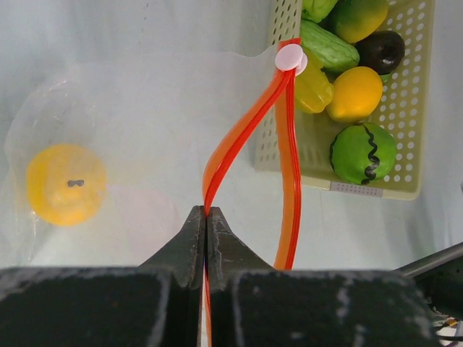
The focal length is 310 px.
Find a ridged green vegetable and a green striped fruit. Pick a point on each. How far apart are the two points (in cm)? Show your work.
Ridged green vegetable: pixel (329, 45), depth ≈ 39.7 cm
Green striped fruit: pixel (362, 153), depth ≈ 37.8 cm
Gap in the image plane ≈ 14.3 cm
Depth gap = 39.7 − 37.8 = 1.9 cm
Distance = √(gap in the image plane² + depth gap²) = √(14.3² + 1.9²) = 14.4 cm
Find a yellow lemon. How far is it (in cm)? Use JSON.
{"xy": [354, 94], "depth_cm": 39.3}
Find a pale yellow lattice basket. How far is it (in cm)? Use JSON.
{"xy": [409, 144], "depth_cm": 41.1}
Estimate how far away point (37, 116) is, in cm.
32.0
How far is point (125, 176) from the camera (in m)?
0.350
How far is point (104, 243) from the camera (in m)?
0.342
